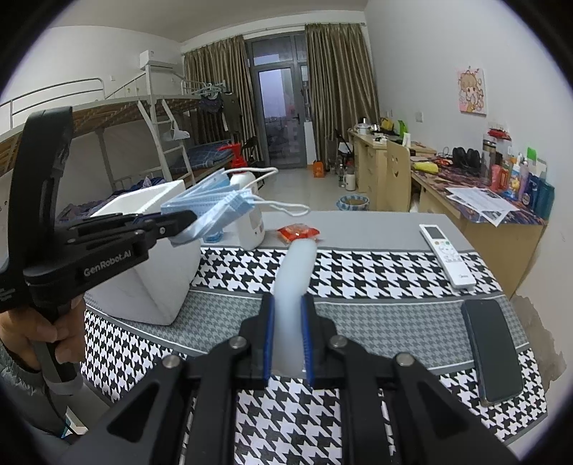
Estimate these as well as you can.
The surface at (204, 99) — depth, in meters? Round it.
2.33m
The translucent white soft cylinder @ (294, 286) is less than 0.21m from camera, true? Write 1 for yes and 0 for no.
1
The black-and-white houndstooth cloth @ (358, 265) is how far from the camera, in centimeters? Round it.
35cm
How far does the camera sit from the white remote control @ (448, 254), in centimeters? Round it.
31cm
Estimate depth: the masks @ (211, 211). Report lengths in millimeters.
175mm
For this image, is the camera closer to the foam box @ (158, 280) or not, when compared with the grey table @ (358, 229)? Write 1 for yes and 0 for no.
1
